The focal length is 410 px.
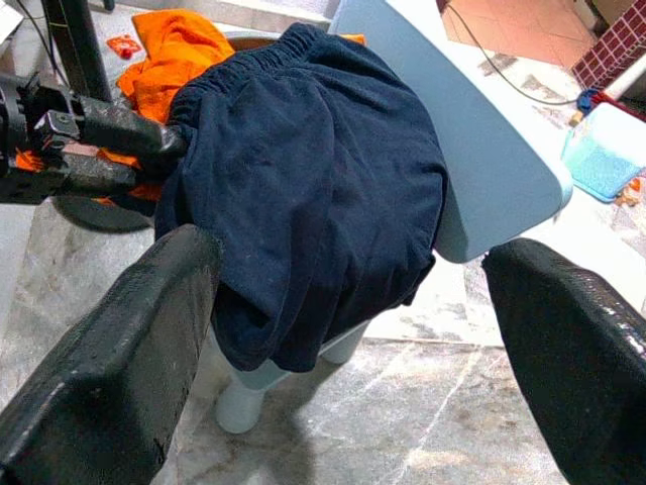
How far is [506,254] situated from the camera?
0.300 ft

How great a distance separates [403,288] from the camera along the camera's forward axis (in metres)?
0.387

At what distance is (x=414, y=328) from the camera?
1003 mm

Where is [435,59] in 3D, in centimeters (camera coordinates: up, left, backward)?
(21.1, -13.1, -47.3)

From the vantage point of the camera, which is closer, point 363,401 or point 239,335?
point 239,335

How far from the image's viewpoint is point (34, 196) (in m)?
0.223

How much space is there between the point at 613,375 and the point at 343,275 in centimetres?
28.1

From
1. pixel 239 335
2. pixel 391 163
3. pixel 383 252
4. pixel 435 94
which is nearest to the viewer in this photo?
pixel 239 335

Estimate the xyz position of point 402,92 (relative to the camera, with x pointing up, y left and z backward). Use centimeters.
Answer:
(17.0, -9.1, -47.0)

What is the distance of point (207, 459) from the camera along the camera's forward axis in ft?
2.465

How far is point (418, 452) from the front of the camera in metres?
0.862

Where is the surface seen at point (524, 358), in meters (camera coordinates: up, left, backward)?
(-0.025, -0.043, -0.086)

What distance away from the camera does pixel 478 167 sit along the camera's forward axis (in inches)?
18.66

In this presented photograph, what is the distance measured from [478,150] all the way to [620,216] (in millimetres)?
1300

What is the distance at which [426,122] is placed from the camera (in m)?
0.469

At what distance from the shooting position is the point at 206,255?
0.293ft

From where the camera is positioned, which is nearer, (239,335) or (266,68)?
(239,335)

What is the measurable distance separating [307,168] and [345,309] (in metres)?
0.132

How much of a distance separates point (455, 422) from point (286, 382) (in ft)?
1.309

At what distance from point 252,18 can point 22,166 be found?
1350 mm

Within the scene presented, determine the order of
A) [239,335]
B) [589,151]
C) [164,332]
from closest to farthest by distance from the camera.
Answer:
1. [164,332]
2. [239,335]
3. [589,151]

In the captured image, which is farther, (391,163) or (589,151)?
(589,151)

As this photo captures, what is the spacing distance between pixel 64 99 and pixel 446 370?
96.0 cm
